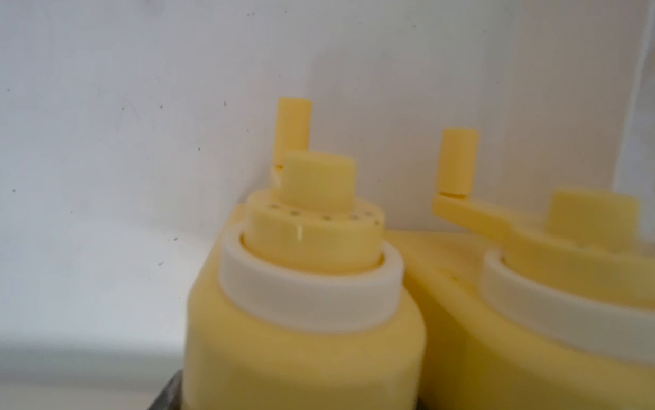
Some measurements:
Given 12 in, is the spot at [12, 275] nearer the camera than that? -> Yes
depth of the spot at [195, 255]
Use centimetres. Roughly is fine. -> 13 cm
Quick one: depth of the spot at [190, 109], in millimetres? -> 125 mm
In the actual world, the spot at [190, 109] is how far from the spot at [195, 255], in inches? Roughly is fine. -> 2 in
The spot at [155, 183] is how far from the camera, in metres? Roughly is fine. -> 0.13 m
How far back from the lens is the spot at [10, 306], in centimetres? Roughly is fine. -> 13 cm
